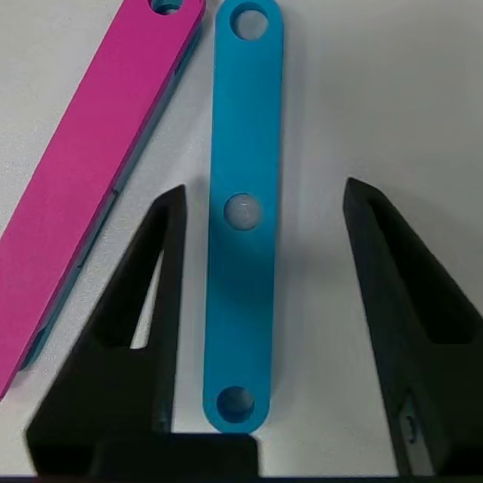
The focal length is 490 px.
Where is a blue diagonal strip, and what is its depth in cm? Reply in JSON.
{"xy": [243, 212], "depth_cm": 13.2}
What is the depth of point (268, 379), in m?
0.13
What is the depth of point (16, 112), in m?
0.14
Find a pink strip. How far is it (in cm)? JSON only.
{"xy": [74, 183], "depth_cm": 12.7}
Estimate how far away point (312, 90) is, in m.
0.14
